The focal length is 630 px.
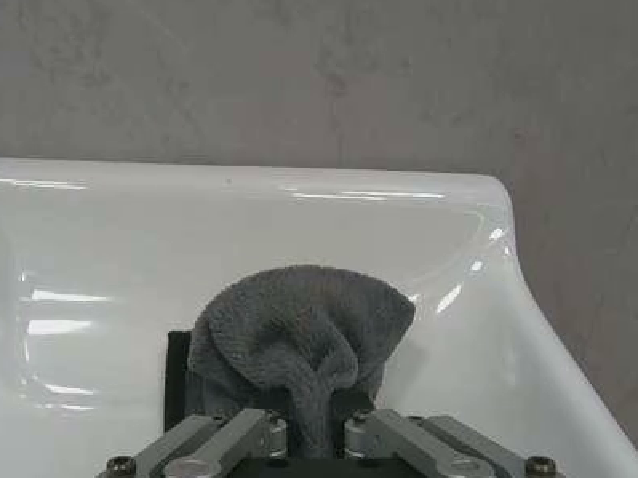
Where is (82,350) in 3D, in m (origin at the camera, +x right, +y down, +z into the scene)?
(-0.096, 0.045, 0.243)

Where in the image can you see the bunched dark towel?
[303,339]

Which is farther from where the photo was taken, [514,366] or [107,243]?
[107,243]

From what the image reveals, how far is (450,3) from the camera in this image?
257 millimetres

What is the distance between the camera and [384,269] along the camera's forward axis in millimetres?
262

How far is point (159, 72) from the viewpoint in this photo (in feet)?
0.841

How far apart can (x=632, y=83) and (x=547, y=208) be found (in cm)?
6.5

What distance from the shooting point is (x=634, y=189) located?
31.0 centimetres

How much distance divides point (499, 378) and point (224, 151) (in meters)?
0.148

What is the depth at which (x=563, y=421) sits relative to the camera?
0.199 meters

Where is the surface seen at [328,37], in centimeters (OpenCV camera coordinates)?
(0.3, -8.3, 25.8)

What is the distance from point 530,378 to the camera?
0.713 feet

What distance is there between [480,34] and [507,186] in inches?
2.91

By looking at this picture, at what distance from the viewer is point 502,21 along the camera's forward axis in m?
0.263

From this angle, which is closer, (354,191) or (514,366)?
(514,366)

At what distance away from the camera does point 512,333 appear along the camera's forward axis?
0.775 ft

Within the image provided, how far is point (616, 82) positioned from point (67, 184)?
0.242 m

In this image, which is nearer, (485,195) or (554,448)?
(554,448)
